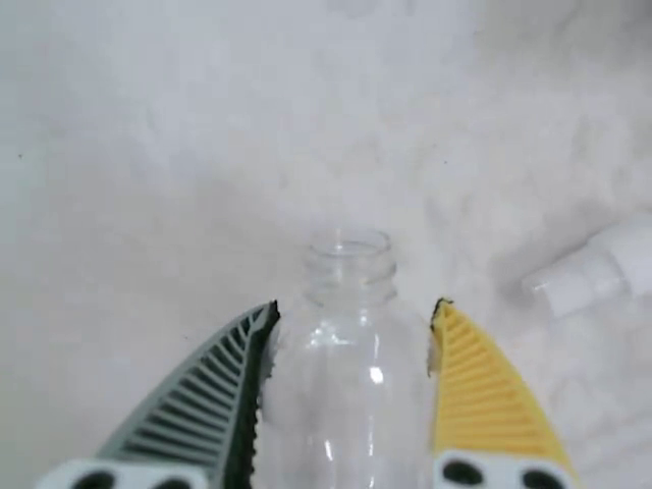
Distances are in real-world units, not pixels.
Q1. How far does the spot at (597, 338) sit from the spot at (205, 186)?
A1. Straight line: 0.14 m.

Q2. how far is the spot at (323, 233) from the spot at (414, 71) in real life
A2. ~0.06 m

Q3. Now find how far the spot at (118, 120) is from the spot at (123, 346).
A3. approx 0.08 m

